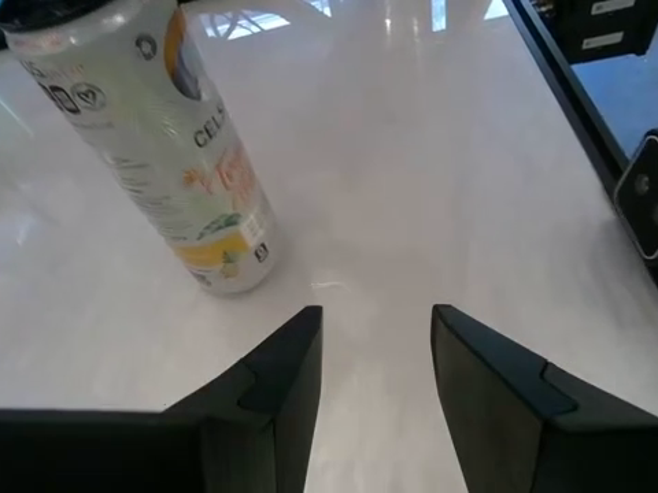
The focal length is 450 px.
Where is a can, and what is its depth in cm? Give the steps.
Pixel: (155, 136)
Opposite edges: (106, 162), (209, 78)
Size in pixels = √((209 − 106)² + (162 − 78)²) = 133 px
Actual size ≈ 5.0 cm
Distance = focal length × actual size ÷ size in pixels = 450 × 5.0 ÷ 133 = 16.9 cm
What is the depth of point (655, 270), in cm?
20.6
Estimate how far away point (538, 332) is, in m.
0.204
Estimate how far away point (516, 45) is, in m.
0.336
